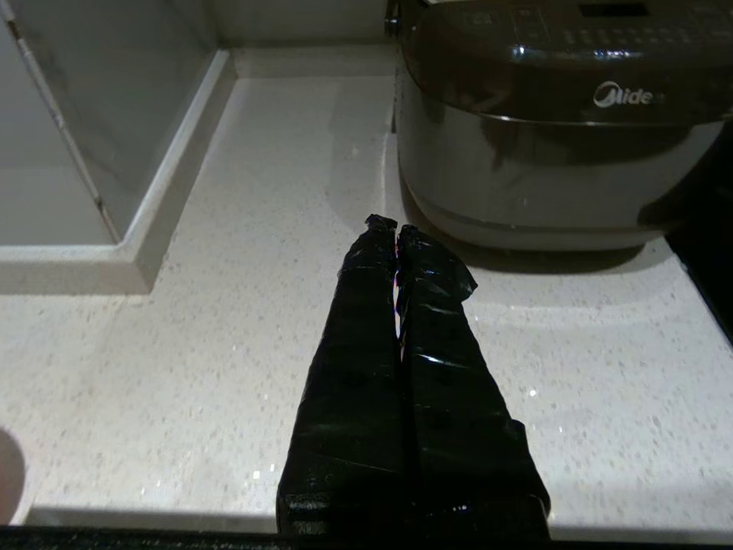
(1) Compared to point 230,523, how much farther from the lens is point 495,357?
Solution: 7.6 cm more distance.
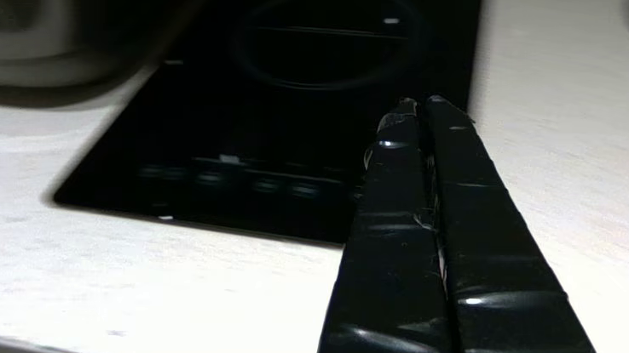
(2) Compared to point 562,244, how much farther from the lens is the cooktop at 313,81?
Solution: 14.5 cm more distance.
